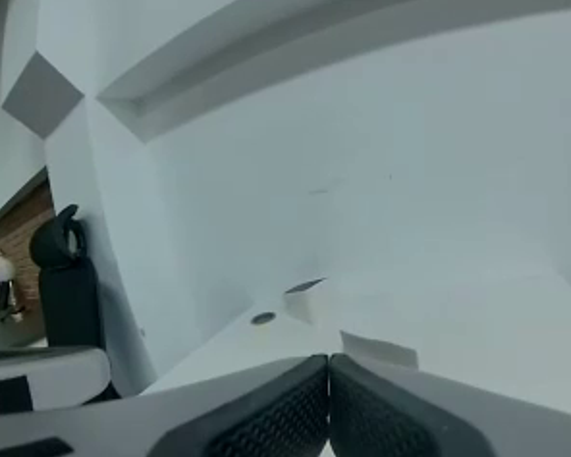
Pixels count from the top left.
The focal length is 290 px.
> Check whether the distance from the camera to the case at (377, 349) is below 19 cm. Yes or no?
no
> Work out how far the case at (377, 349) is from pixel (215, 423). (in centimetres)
About 37.6 cm apart.
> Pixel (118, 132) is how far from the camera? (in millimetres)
It's roughly 798 mm from the lens.
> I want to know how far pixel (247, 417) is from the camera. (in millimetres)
71 mm or so.
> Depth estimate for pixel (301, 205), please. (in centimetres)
Its depth is about 66.0 cm.
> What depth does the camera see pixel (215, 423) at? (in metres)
About 0.067 m from the camera.
